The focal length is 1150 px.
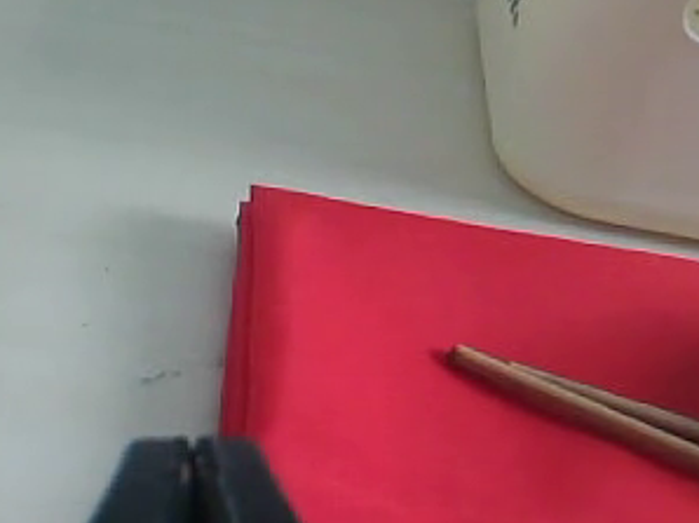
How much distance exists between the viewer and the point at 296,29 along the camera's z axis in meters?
0.61

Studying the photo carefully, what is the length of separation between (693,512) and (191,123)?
0.26 meters

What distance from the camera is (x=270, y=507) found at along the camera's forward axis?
101 millimetres

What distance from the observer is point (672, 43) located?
1.471ft

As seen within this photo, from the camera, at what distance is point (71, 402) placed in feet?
1.20

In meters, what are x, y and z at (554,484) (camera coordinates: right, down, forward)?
(0.062, 0.069, 0.374)

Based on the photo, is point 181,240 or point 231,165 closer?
point 181,240

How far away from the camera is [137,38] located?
22.37 inches

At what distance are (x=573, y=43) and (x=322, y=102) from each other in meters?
0.13

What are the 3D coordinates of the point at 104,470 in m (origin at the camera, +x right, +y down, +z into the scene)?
(-0.074, 0.064, 0.347)

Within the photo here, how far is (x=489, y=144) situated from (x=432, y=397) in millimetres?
194

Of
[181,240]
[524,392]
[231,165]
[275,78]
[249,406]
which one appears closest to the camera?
[249,406]

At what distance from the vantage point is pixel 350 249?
0.43 metres

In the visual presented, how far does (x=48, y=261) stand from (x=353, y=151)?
0.16 m

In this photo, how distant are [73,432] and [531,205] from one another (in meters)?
0.24

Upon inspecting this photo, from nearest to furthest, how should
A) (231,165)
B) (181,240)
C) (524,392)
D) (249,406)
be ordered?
(249,406)
(524,392)
(181,240)
(231,165)

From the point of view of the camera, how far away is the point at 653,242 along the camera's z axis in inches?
19.97

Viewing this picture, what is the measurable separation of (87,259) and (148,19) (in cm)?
20.5

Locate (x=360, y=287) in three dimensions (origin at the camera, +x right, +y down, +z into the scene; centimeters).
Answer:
(0.4, 0.9, 41.8)

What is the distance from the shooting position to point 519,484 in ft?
1.21

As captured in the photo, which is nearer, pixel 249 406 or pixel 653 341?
pixel 249 406

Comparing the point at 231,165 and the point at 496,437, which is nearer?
the point at 496,437

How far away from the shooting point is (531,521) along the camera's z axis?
0.36 m
